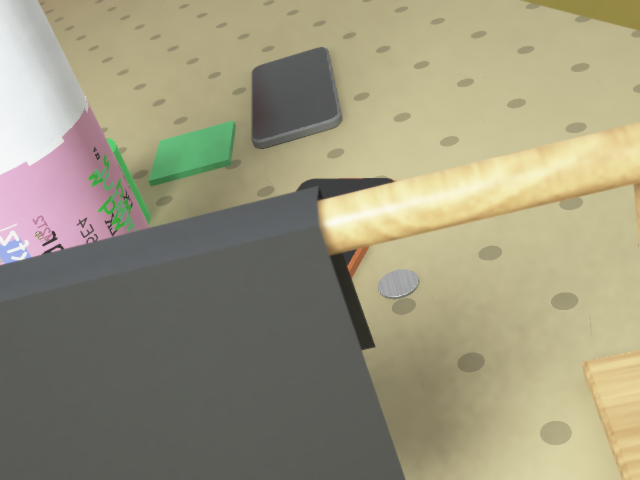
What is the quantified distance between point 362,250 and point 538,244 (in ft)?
0.318

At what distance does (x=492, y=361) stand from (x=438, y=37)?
37.9cm

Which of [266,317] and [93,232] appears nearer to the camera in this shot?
[266,317]

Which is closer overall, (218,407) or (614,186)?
(614,186)

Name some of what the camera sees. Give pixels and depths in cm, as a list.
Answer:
- phone [293, 98]: 65.9 cm
- tile [193, 153]: 63.9 cm

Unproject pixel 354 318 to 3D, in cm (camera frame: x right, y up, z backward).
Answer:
(1.1, -2.4, -25.6)

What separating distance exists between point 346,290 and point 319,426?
0.041 meters

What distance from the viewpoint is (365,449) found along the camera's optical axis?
0.830 feet

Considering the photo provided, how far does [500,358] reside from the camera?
0.388m

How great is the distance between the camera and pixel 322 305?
0.224 metres

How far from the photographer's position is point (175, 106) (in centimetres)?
73.5

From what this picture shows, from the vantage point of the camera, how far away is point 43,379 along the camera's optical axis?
23.9 cm

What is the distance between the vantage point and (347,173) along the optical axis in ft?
1.839

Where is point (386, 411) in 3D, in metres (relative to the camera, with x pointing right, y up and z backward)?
(0.030, -0.078, -0.382)

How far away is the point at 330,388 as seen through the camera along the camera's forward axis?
0.240 metres

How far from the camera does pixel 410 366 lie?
40.0cm

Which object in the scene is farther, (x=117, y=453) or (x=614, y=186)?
(x=117, y=453)
